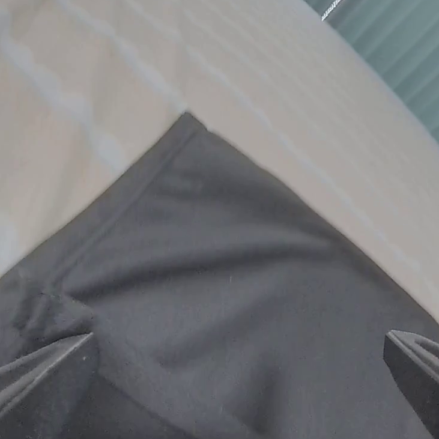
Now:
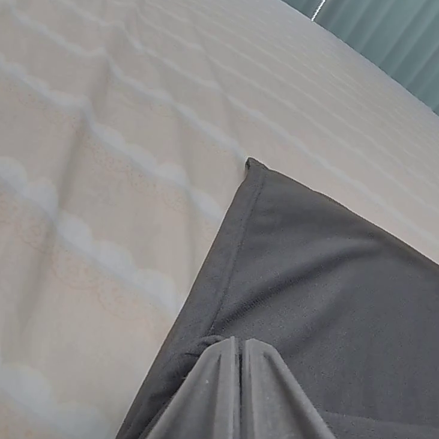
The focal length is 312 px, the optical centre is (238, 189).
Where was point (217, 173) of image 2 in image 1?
[137, 118]
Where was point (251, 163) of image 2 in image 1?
[185, 117]
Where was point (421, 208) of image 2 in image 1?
[396, 219]
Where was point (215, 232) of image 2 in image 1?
[103, 182]
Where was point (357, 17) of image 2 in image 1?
[368, 24]
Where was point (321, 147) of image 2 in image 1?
[289, 126]
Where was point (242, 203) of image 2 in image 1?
[156, 157]
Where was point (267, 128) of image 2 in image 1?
[226, 89]
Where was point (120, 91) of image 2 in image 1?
[55, 14]
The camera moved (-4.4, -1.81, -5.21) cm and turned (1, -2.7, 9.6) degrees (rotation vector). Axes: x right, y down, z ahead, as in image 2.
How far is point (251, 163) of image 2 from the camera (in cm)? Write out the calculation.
In image 1: (185, 117)
Lens distortion: small
Without the rotation = (185, 117) rotated by (-1, 2.7, -9.6) degrees = (189, 132)
Parallax in x = 189 - 251 = -62 px
Pixels from centre = 189 - 238 = -49 px
Depth = (focal length × move right - pixels from centre × move ahead) / parallax = (312 × (-4.4) - (-49) × (-5.21)) / (-62) = (-1372.8 - 255.29) / (-62) = -1628.09 / (-62) = 26.3 cm
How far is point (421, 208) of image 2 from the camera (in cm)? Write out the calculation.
In image 1: (396, 219)
Lens distortion: too large to triangulate
Estimated depth ≈ 40.1 cm
